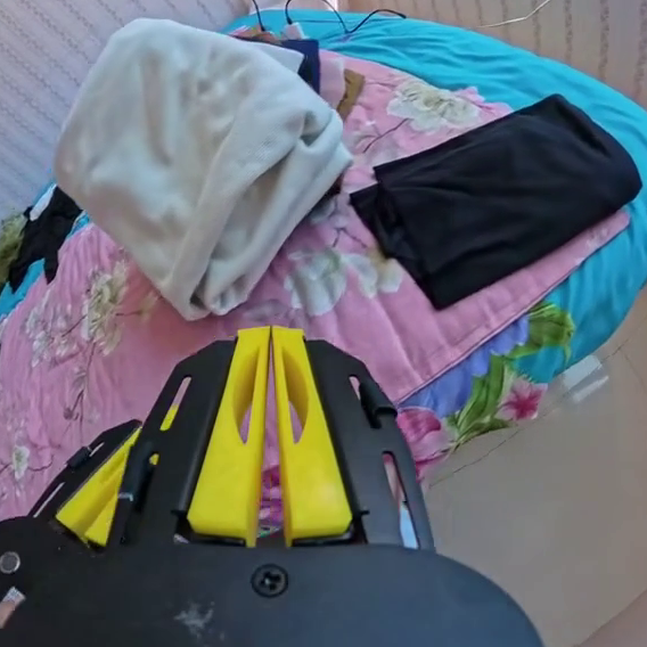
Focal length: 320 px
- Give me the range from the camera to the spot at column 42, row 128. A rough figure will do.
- 130 centimeters
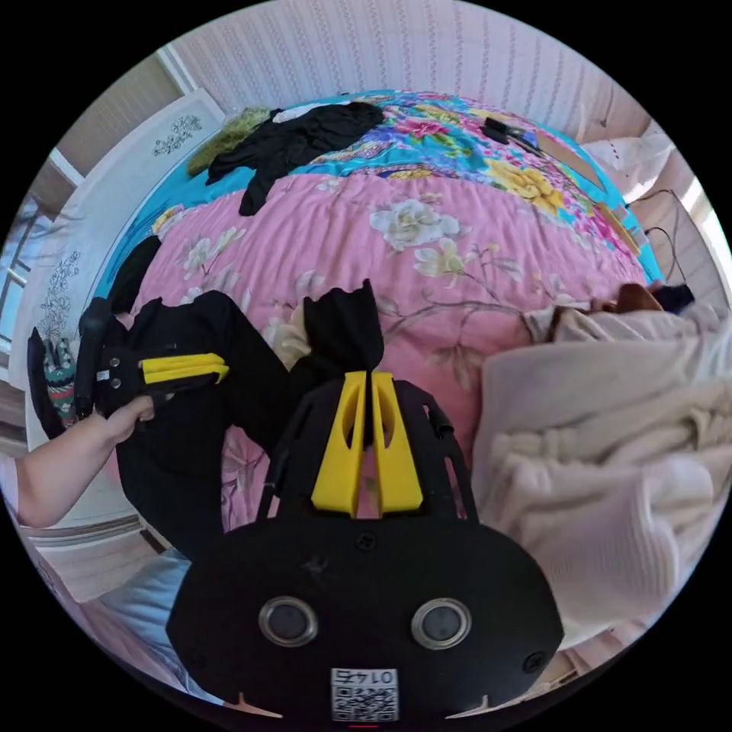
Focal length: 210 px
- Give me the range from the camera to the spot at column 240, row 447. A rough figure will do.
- 29 centimeters
